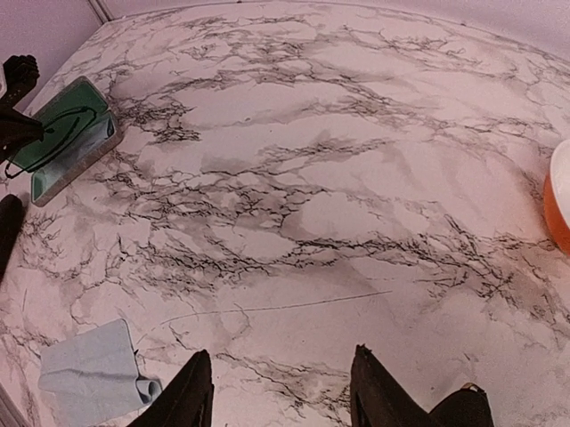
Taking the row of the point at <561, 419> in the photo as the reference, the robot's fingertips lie above it.
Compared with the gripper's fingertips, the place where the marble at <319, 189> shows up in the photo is higher.
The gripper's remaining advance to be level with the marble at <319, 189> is 18.4 cm.
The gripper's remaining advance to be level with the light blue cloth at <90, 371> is 7.4 cm.
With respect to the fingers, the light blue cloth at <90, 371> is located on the left.
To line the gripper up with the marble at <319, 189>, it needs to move 3.6 cm to the right.
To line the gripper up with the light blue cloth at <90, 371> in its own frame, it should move 17.5 cm to the left and 14.4 cm down.
